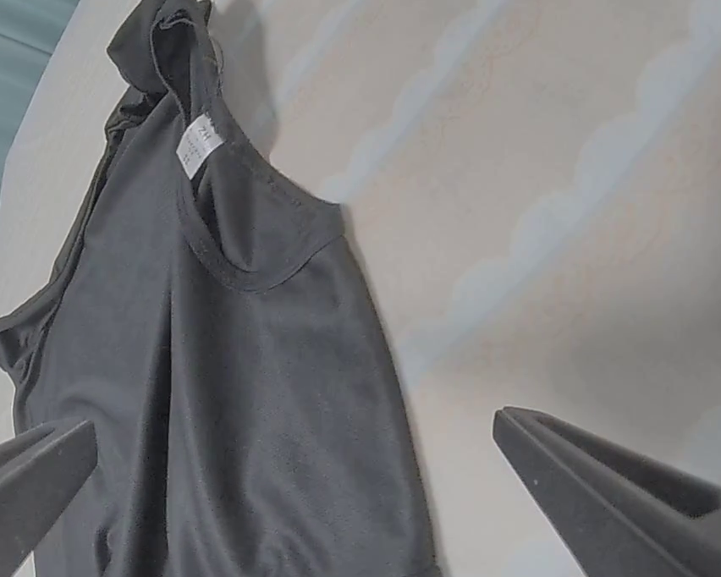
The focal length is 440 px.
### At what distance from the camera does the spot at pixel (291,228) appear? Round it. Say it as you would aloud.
Seven inches

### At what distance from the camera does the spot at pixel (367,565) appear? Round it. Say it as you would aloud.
Five inches

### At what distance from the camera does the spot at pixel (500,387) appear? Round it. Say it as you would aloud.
Five inches

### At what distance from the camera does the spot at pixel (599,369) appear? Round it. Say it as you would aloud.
Four inches

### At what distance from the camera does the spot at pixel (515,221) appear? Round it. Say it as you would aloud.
Five inches

